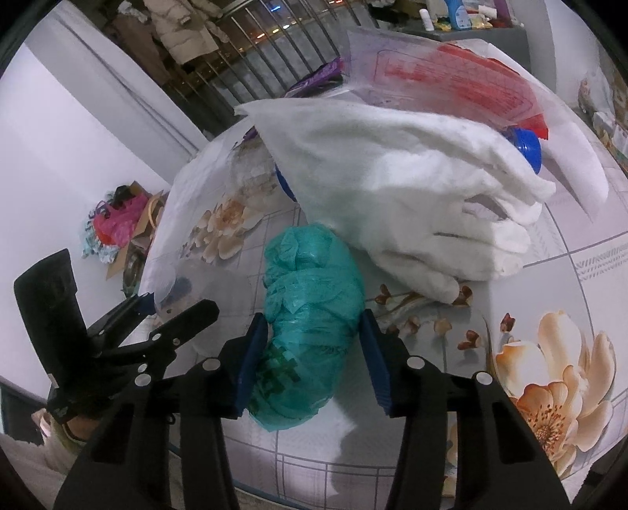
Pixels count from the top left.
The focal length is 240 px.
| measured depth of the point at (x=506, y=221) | 10 cm. |
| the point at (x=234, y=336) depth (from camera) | 18 cm. |
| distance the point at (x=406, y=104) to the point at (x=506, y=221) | 9 cm. |
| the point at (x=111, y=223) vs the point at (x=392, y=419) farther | The point at (x=111, y=223). |
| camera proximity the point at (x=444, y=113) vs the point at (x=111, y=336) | The point at (x=444, y=113). |
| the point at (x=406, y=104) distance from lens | 11 cm. |
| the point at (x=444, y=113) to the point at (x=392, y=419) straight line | 17 cm. |
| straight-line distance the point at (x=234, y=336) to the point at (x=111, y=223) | 123 cm. |
